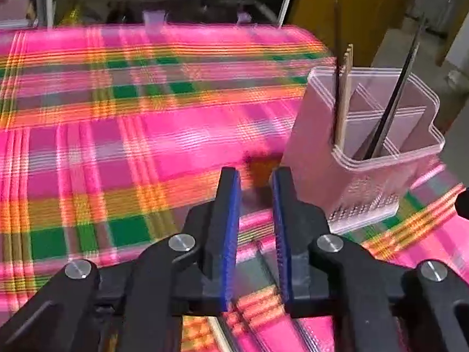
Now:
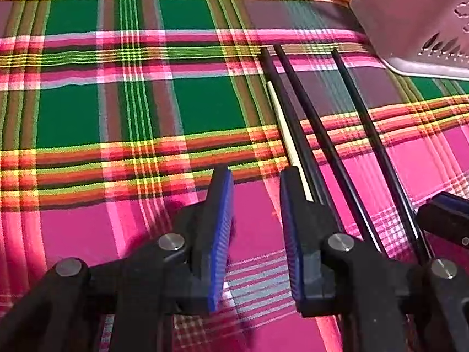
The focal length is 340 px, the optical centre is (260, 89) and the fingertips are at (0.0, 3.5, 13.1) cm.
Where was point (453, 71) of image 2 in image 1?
[372, 216]
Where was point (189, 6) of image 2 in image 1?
[131, 225]
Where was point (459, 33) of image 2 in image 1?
[362, 198]
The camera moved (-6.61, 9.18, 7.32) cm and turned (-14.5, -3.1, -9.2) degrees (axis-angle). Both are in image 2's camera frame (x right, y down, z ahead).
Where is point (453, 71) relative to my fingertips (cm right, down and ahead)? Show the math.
Same point in image 1: (372, 216)
Lens distortion: too large to triangulate
Depth ≈ 30.5 cm
Right of the camera ≈ 19.7 cm
Down from the camera ≈ -1.8 cm
From the fingertips = (right, down, depth) − fingertips = (19.7, -1.8, 30.5) − (0.0, 3.5, 13.1) = (19.7, -5.3, 17.4) cm
Would the fingertips close on that exact spot? no
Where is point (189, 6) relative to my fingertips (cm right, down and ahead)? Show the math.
Same point in image 1: (131, 225)
Lens distortion: too large to triangulate
Depth ≈ 23.7 cm
Right of the camera ≈ -5.1 cm
Down from the camera ≈ -5.9 cm
From the fingertips = (right, down, depth) − fingertips = (-5.1, -5.9, 23.7) − (0.0, 3.5, 13.1) = (-5.1, -9.4, 10.6) cm
Would the fingertips close on that exact spot? no
